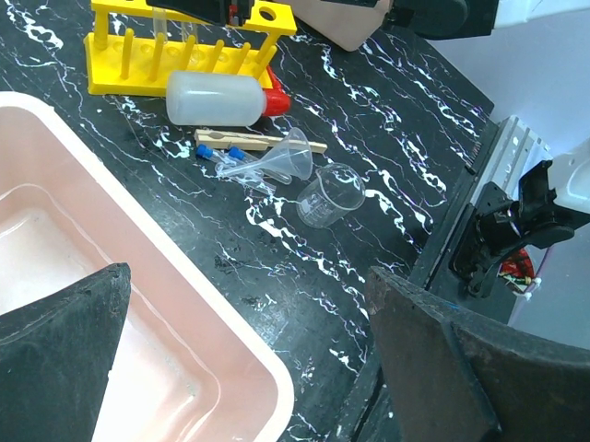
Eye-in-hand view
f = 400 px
what's the side-to-side gap from the fingers to the white bottle at column 211, row 98
(in cm) left: 4.2 centimeters
what's the side-to-side gap from the fingers to the yellow tube rack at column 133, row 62
(in cm) left: 13.6 centimeters
Robot, how far forward along the approach axis is the yellow tube rack from your fingertips, in cm? 36.0 centimeters
